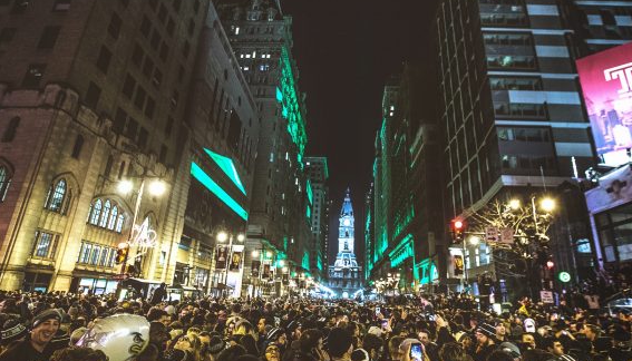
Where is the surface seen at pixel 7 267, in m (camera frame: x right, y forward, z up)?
(-20.55, 24.70, -5.81)

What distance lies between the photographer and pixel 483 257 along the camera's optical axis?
4844 centimetres

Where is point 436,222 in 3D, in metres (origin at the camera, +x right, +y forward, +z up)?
(25.20, 71.47, -8.64)

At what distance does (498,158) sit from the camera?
141ft

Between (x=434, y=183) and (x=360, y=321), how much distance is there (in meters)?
63.7

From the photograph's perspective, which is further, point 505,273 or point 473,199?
point 473,199

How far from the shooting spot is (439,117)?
77.9 m

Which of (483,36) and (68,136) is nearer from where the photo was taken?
(68,136)

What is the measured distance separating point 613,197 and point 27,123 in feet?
165

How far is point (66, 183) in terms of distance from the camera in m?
29.5

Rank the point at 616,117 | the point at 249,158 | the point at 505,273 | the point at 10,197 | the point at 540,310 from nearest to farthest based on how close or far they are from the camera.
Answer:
the point at 540,310 < the point at 10,197 < the point at 616,117 < the point at 505,273 < the point at 249,158

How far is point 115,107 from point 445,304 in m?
35.5

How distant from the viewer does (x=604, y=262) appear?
105 feet

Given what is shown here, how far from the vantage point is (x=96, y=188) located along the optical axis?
3239 centimetres

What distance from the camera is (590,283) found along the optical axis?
27955 mm

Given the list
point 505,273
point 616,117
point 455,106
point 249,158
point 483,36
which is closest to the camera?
point 616,117

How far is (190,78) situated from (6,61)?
21.5 m

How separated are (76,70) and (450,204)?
60.4 metres

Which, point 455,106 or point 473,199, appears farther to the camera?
point 455,106

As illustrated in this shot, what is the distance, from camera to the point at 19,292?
70.3ft

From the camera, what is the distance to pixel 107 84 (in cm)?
3374

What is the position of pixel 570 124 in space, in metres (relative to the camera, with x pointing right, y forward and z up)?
(33.16, 43.37, 7.36)

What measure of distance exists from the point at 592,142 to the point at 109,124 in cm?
5511
